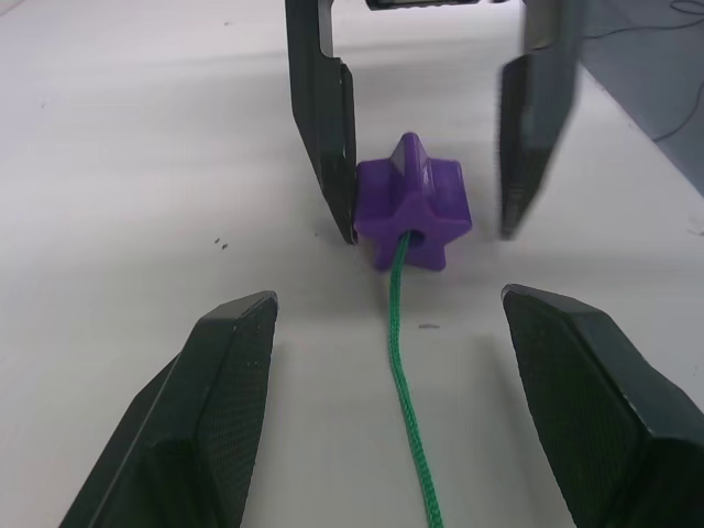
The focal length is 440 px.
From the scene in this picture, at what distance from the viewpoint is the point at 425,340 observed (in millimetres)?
117

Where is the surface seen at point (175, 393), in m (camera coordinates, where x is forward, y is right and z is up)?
(0.060, -0.024, -0.018)

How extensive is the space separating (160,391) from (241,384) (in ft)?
0.044

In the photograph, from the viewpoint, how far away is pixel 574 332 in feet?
0.224

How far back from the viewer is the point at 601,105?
19.5cm

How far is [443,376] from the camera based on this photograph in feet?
0.358

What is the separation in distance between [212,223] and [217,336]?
9.4cm

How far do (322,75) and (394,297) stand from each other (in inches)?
2.49

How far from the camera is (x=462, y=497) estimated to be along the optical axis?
3.54 inches

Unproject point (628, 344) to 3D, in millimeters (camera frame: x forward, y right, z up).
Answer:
(65, 42, -12)

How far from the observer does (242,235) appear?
0.151 meters

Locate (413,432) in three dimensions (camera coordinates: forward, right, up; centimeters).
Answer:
(10.0, 1.4, -3.9)

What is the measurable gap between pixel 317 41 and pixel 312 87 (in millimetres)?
11

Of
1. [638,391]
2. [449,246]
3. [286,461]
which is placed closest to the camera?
[638,391]

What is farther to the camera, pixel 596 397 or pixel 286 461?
pixel 286 461

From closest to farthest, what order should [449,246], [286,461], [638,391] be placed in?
[638,391], [286,461], [449,246]

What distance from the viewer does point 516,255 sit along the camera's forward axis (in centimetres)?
13.6

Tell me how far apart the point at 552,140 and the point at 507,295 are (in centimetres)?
4.5

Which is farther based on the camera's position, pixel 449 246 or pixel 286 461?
pixel 449 246

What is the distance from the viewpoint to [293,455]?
0.098 meters

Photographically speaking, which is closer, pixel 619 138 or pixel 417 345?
pixel 417 345

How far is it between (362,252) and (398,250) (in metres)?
0.020

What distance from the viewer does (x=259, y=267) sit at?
140mm
